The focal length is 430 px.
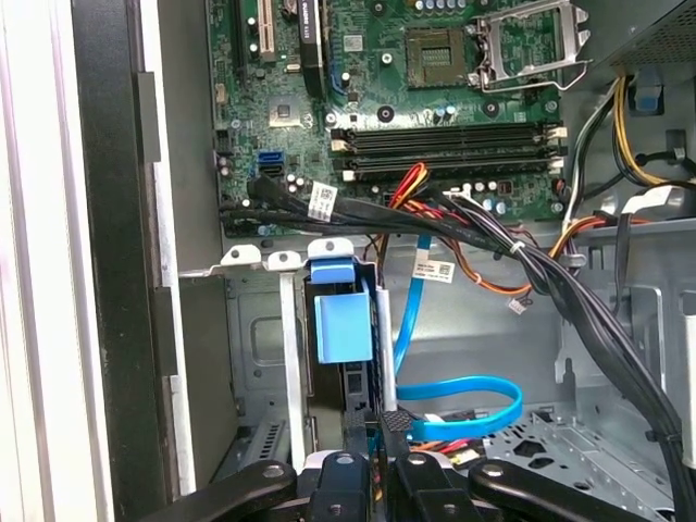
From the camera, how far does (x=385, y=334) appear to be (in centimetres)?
17.7

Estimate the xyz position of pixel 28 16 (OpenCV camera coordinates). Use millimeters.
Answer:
(-106, -83, 143)

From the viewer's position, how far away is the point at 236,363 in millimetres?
315

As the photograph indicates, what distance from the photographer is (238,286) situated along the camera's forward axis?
31.5 cm

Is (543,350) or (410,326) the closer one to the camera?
(410,326)

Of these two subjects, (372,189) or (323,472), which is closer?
(323,472)

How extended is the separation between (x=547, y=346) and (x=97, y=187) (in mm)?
309

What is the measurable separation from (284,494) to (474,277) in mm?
228

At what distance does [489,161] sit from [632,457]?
0.666 feet

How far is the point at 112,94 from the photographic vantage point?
0.476 feet

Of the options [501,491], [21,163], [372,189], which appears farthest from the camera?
[372,189]

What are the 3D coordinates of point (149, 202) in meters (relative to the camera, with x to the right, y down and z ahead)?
(-0.069, -0.022, 0.151)

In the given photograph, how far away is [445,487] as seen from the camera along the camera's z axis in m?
0.10

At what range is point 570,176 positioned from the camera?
30.8 centimetres

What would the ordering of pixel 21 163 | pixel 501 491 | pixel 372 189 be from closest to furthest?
pixel 501 491 → pixel 21 163 → pixel 372 189

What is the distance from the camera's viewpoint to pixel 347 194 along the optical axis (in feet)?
0.98

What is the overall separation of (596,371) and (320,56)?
250mm

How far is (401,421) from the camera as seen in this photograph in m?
0.15

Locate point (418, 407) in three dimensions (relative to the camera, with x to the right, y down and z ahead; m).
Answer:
(0.055, 0.107, 0.325)

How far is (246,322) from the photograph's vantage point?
12.42 inches

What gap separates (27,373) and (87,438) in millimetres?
30

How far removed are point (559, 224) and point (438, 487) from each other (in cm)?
26.2

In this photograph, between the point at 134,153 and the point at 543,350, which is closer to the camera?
the point at 134,153
